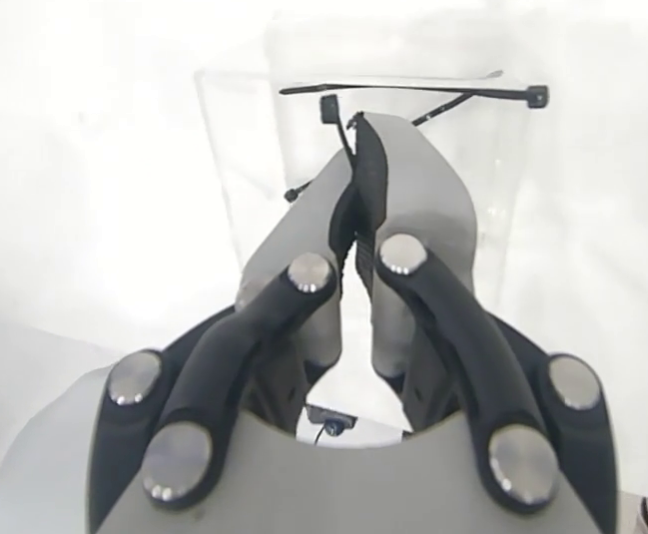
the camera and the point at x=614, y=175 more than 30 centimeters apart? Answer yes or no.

no

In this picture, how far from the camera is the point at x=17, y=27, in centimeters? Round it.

17 centimeters

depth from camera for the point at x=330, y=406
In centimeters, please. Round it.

30 centimeters

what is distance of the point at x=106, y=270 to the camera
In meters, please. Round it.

0.27 meters

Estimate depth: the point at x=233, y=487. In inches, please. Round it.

3 inches

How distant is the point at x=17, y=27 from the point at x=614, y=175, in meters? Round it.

0.24 meters

